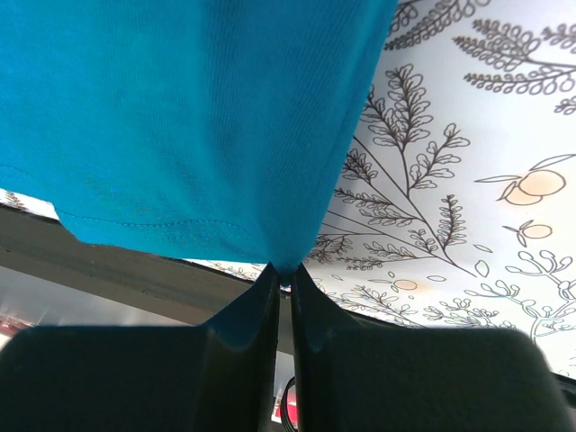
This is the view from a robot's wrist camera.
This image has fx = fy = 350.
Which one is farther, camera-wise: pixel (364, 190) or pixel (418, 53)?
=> That's pixel (364, 190).
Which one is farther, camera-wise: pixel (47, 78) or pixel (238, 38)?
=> That's pixel (47, 78).
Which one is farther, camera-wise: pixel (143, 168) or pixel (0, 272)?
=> That's pixel (0, 272).
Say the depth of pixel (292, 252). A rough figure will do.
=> Around 5 in.
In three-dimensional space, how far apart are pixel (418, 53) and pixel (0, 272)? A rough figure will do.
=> About 15 in, straight-line.
